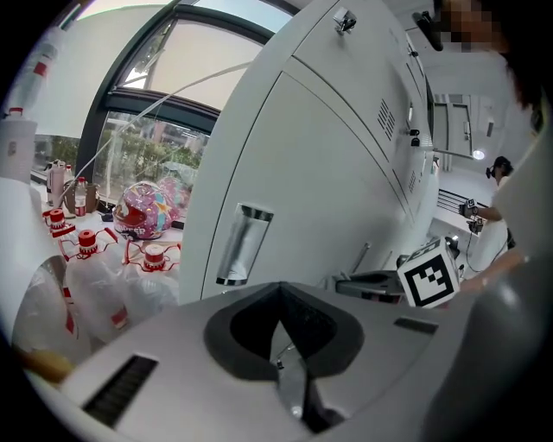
Prompt: The metal handle seen at x=251, y=224 — how wide is it in reality?
Response: 3.8 centimeters.

Prompt: Let me know the depth of the metal handle seen at x=251, y=224.
Response: 13.9 centimeters.

